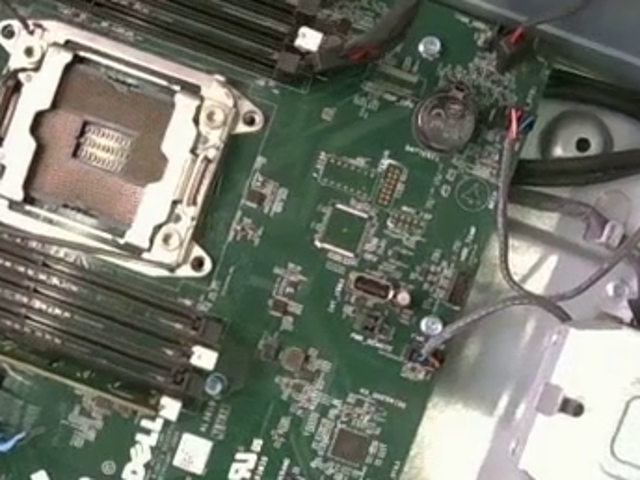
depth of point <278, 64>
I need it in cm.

25.5 centimeters

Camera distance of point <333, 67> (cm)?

26.0 centimeters

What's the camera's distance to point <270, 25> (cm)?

27.0 centimeters

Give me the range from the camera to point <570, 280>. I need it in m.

0.289 meters

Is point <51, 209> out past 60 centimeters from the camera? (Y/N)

N

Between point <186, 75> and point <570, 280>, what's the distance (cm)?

16.5 centimeters

